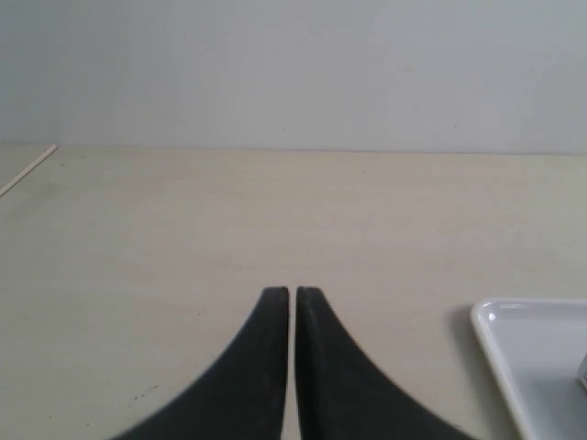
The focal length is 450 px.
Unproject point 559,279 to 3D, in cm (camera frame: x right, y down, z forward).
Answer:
(24.5, 7.3, 41.9)

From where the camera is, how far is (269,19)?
57.2 centimetres

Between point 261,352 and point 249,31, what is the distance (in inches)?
21.93

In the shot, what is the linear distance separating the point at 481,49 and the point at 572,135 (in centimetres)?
19.2

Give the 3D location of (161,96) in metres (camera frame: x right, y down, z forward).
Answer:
(-0.182, -0.144, 0.636)

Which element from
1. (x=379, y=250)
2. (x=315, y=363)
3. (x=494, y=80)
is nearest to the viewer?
(x=315, y=363)

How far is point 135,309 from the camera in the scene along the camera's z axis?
39.0 cm

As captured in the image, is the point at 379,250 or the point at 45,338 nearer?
the point at 45,338

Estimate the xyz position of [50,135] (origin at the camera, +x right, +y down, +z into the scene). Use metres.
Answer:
(-0.358, -0.096, 0.678)

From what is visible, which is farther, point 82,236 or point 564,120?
point 564,120

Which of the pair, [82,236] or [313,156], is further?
[313,156]

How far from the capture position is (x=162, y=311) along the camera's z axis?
15.25 inches

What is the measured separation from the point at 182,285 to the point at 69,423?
0.464 ft

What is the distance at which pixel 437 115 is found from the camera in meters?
0.633

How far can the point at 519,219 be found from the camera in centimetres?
50.7

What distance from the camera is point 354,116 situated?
63.9 cm

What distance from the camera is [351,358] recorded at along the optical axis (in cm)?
8.2

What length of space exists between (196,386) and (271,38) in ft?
1.855

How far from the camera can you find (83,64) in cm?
61.6

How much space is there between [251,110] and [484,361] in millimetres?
438

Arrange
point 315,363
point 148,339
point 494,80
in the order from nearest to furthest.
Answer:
point 315,363 → point 148,339 → point 494,80

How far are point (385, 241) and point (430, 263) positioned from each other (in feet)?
0.171

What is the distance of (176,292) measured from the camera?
40.6 cm
